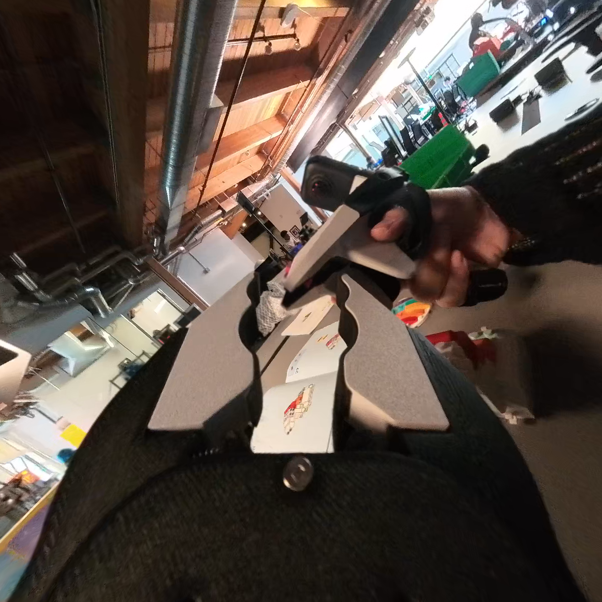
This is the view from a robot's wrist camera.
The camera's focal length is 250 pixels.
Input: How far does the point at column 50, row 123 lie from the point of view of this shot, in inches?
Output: Roughly 99.8 inches
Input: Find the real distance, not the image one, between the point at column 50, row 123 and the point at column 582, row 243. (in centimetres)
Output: Roughly 399.5 centimetres
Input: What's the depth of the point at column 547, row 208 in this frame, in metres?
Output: Roughly 0.173 metres
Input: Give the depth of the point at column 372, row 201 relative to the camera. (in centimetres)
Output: Roughly 15.6 centimetres
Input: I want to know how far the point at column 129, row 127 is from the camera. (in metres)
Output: Roughly 2.562 metres
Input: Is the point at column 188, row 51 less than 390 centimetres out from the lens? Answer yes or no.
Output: Yes
